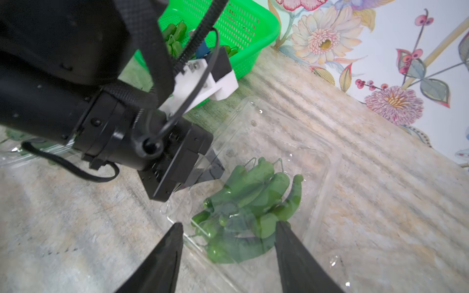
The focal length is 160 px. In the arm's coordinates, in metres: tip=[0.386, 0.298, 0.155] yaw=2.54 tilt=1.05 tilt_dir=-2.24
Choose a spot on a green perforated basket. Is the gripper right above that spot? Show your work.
Green perforated basket: pixel (248, 26)
Spot straight below the gripper: (216, 245)
Gap right in the image ≈ 0.043 m
Gap up in the image ≈ 0.379 m
Image right, in the arm's axes = (cos(yaw), sin(yaw)) = (cos(2.54), sin(2.54)) = (-0.824, 0.566)
Image up, in the arm's axes = (-sin(yaw), cos(yaw)) = (-0.566, -0.824)
Move = gap right × image right + gap up × image up = 0.043 × (-0.824, 0.566) + 0.379 × (-0.566, -0.824) = (-0.250, -0.288) m
New position = tip + move = (0.386, 0.298) + (-0.250, -0.288) = (0.136, 0.010) m
Length of the move = √((-0.250)² + (-0.288)²) = 0.381 m
Lined up (within 0.02 m)? 0.381 ≥ 0.02, so no
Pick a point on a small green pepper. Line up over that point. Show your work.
Small green pepper: pixel (170, 29)
Spot straight below the gripper: (216, 245)
Gap right in the image ≈ -0.135 m
Gap up in the image ≈ 0.406 m
Image right, in the arm's axes = (cos(yaw), sin(yaw)) = (cos(2.54), sin(2.54)) = (-0.824, 0.566)
Image up, in the arm's axes = (-sin(yaw), cos(yaw)) = (-0.566, -0.824)
Move = gap right × image right + gap up × image up = -0.135 × (-0.824, 0.566) + 0.406 × (-0.566, -0.824) = (-0.119, -0.411) m
New position = tip + move = (0.386, 0.298) + (-0.119, -0.411) = (0.267, -0.113) m
Length of the move = √((-0.119)² + (-0.411)²) = 0.428 m
Lined up to begin with (within 0.02 m)? 0.428 ≥ 0.02, so no
